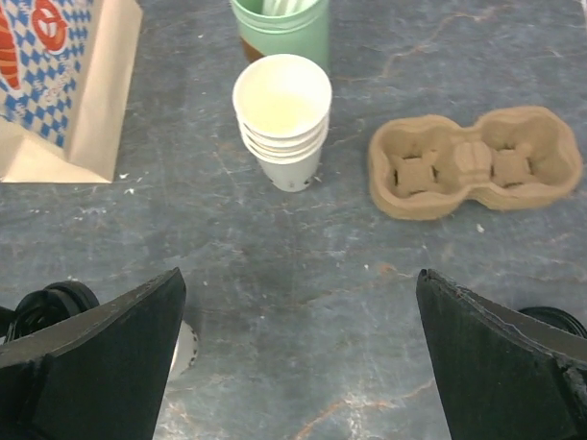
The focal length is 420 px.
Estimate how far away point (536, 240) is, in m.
0.486
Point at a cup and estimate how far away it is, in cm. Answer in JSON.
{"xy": [292, 34], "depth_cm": 42.7}
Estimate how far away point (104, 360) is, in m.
0.091
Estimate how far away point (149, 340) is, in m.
0.116
